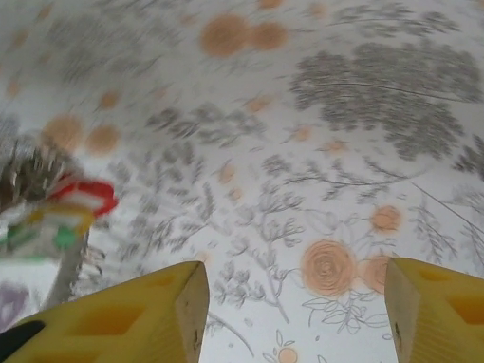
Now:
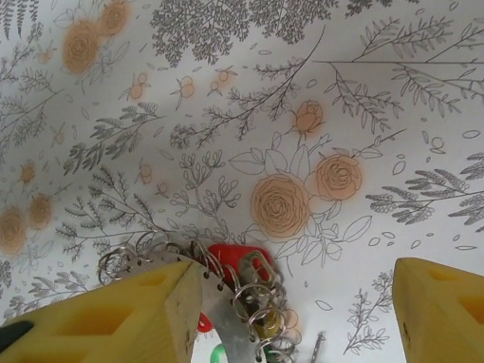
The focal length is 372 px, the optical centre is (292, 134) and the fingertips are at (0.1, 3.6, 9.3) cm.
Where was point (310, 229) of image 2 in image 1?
[343, 299]
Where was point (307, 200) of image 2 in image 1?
[353, 277]
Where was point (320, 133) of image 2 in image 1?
[389, 235]
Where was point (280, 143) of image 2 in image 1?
[355, 223]
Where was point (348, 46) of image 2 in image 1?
[442, 189]
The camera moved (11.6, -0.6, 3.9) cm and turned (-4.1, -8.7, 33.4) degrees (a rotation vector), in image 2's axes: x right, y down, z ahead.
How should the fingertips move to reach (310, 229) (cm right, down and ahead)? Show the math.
Match in image 1: (343, 299)
Lens distortion: small
Corrected for the turn = (343, 299) rotated by (4.1, 8.7, -33.4) degrees = (475, 205)
Shift in x = 475 - 310 = 165 px
Pixels from centre = 475 - 292 = 183 px
Depth = (focal length * move right - pixels from centre * move ahead) / shift = (372 * 11.6 - 183 * 3.9) / 165 = (4315.2 - 713.7) / 165 = 3601.5 / 165 = 21.8 cm
Right of the camera = (x - centre x) * depth / focal length = (310 - 292) * 21.8 / 372 = 1.1 cm
Down from the camera = (y - centre y) * depth / focal length = (229 - 134) * 21.8 / 372 = 5.6 cm
Offset = (right, down, depth) - fingertips = (1.1, 5.6, 21.8) - (0.1, 3.6, 9.3) = (1.0, 2.0, 12.5) cm
Between the fingers? no
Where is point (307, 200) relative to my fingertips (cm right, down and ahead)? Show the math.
Match in image 1: (353, 277)
Lens distortion: small
Corrected for the turn = (353, 277) rotated by (4.1, 8.7, -33.4) degrees = (473, 180)
Shift in x = 473 - 307 = 166 px
Pixels from centre = 473 - 292 = 181 px
Depth = (focal length * move right - pixels from centre * move ahead) / shift = (372 * 11.6 - 181 * 3.9) / 166 = (4315.2 - 705.9) / 166 = 3609.3 / 166 = 21.7 cm
Right of the camera = (x - centre x) * depth / focal length = (307 - 292) * 21.7 / 372 = 0.9 cm
Down from the camera = (y - centre y) * depth / focal length = (200 - 134) * 21.7 / 372 = 3.9 cm
Offset = (right, down, depth) - fingertips = (0.9, 3.9, 21.7) - (0.1, 3.6, 9.3) = (0.8, 0.3, 12.4) cm
Between the fingers? no
